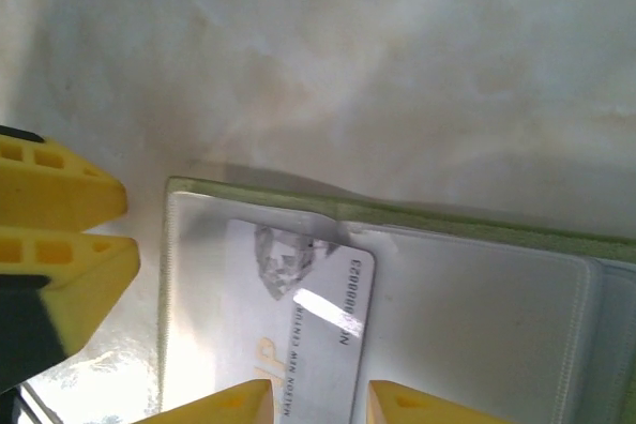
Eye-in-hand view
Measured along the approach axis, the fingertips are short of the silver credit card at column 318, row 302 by 0.038m.
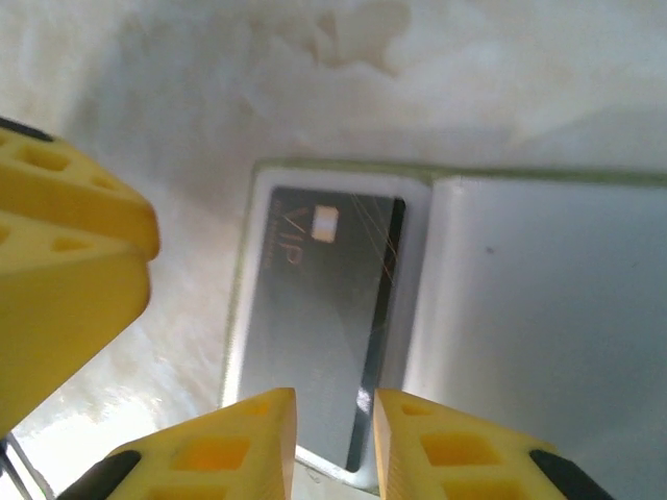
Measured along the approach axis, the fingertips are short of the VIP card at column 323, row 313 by 0.045m.
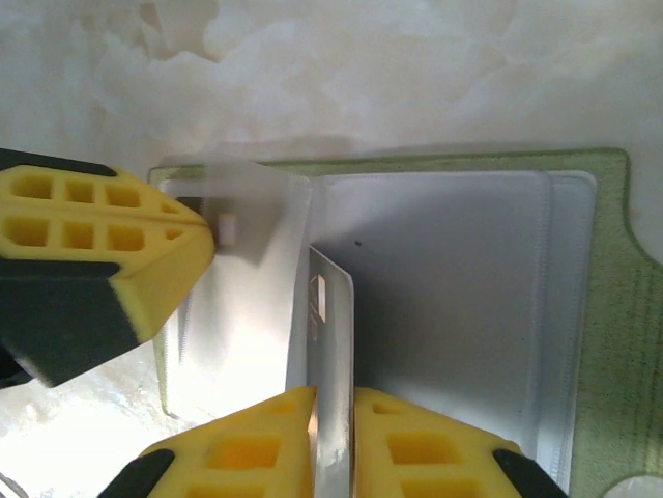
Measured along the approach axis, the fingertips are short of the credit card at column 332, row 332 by 0.022m.
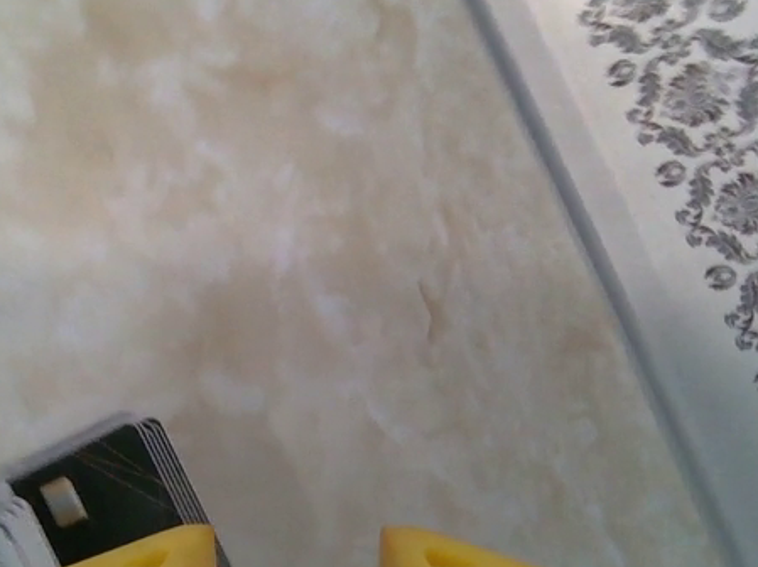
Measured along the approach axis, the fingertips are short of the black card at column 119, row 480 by 0.056m.
